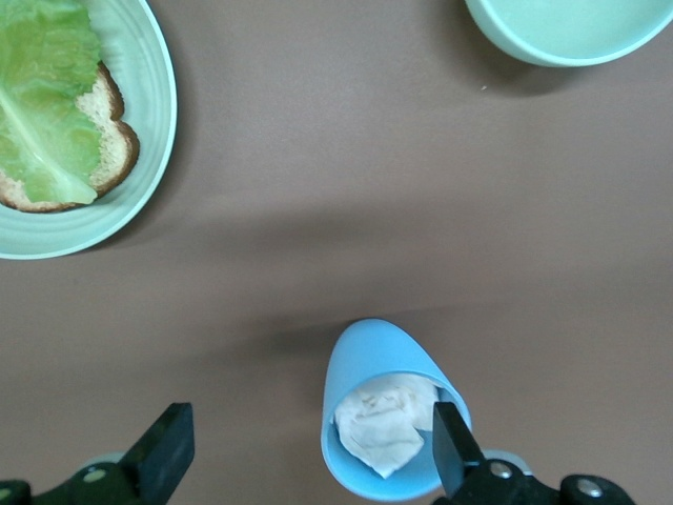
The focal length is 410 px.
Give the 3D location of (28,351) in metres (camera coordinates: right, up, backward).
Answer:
(-0.225, -0.069, -0.293)

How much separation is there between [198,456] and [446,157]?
0.970ft

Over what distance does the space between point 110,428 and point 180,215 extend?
0.18 m

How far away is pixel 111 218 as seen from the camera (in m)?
0.26

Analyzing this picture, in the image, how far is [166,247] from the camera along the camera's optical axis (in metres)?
0.28

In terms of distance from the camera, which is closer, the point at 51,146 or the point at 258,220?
the point at 51,146

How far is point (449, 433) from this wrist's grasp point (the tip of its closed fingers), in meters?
0.06

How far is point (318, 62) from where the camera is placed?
265 millimetres

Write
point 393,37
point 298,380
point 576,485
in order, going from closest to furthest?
point 576,485 → point 393,37 → point 298,380

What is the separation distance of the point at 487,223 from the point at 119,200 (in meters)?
0.25

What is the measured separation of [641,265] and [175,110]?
350 millimetres

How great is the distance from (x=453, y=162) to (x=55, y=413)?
13.68 inches

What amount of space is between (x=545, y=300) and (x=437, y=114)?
16.3cm

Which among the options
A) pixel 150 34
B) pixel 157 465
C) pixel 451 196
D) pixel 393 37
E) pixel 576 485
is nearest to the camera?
pixel 576 485

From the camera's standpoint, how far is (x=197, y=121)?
0.27m

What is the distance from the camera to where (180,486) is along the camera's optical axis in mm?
325

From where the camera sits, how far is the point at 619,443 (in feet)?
1.13

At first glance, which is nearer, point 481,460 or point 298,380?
point 481,460

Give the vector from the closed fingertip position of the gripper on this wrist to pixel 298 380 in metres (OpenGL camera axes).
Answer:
(-0.022, -0.032, -0.147)

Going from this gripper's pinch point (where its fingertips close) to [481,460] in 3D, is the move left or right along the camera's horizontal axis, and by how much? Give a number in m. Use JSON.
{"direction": "right", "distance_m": 0.050}

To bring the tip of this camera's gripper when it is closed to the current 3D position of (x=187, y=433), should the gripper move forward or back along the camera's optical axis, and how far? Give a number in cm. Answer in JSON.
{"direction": "back", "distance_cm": 1.8}

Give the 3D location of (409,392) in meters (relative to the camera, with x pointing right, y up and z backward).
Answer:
(0.042, -0.081, -0.244)

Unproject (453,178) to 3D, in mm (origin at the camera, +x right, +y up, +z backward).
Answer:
(80, 55, -287)

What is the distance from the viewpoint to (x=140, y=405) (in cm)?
30.7

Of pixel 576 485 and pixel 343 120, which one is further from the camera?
pixel 343 120

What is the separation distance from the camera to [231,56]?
261mm

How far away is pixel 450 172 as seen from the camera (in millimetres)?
285
